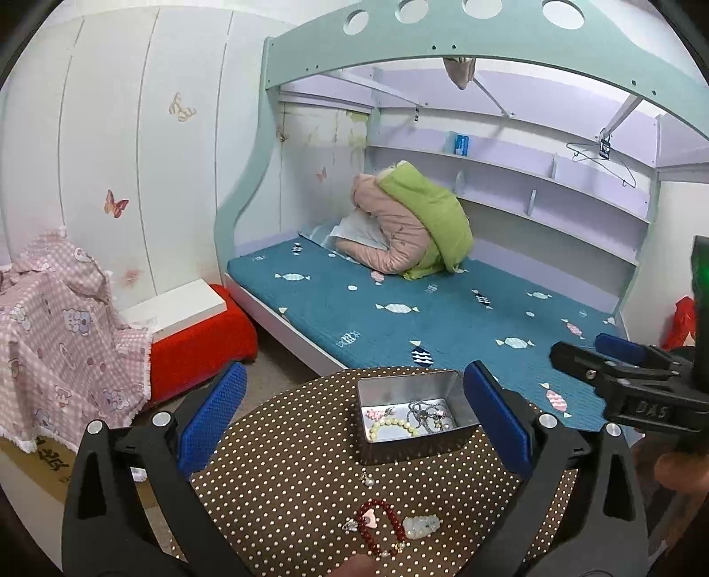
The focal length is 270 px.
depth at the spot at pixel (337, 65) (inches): 30
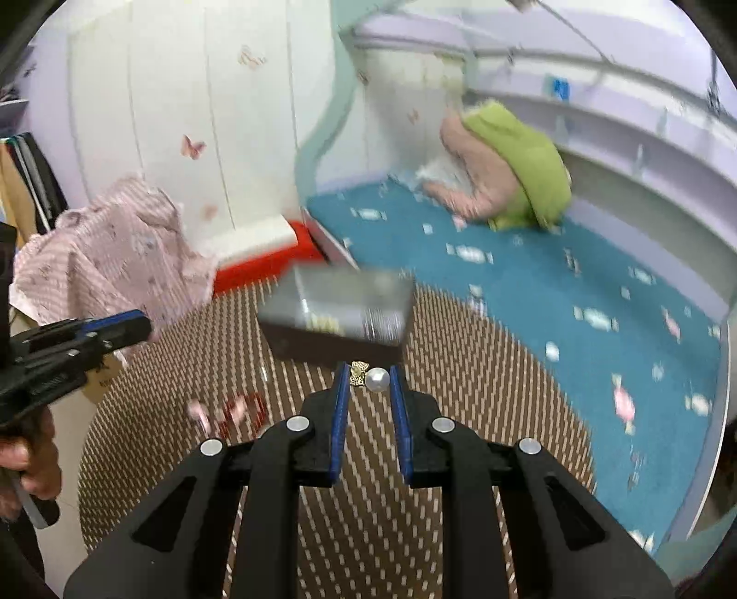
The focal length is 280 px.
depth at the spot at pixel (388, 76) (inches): 48
